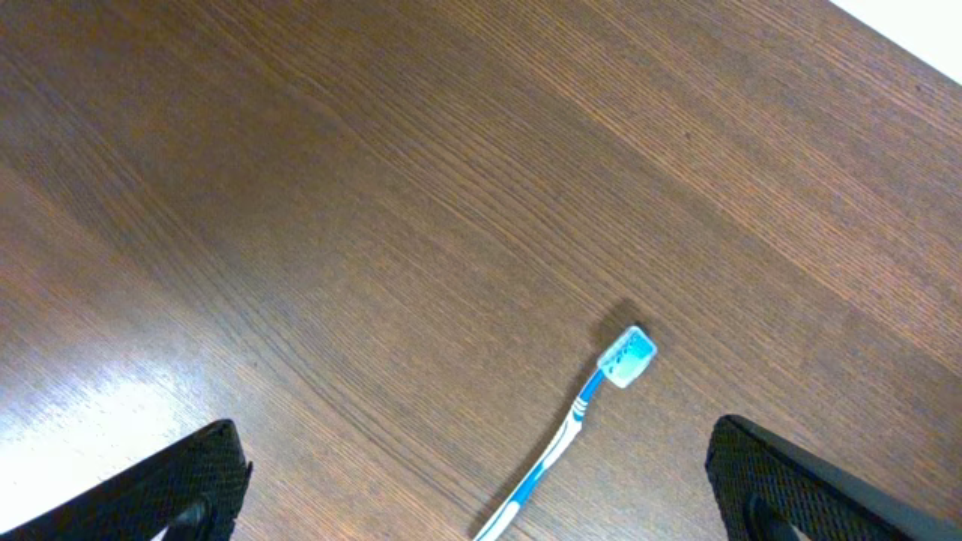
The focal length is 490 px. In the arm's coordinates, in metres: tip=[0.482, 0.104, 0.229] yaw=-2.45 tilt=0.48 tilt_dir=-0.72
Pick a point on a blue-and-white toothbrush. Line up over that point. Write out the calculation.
Blue-and-white toothbrush: pixel (626, 358)
Spot straight below the gripper: (508, 326)
Error right in the image ≈ 0.076 m
Error up in the image ≈ -0.018 m
Image right, in the arm's axes = (cos(yaw), sin(yaw)) = (cos(-2.45), sin(-2.45)) = (-0.770, -0.638)
Image up, in the arm's axes = (-sin(yaw), cos(yaw)) = (0.638, -0.770)
Move = error right × image right + error up × image up = 0.076 × (-0.770, -0.638) + (-0.018) × (0.638, -0.770) = (-0.070, -0.035) m
Goal = tip + move = (0.482, 0.104) + (-0.070, -0.035) = (0.412, 0.069) m
Length of the move = √((-0.070)² + (-0.035)²) = 0.078 m
Lined up already (within 0.02 m)? 0.078 ≥ 0.02, so no
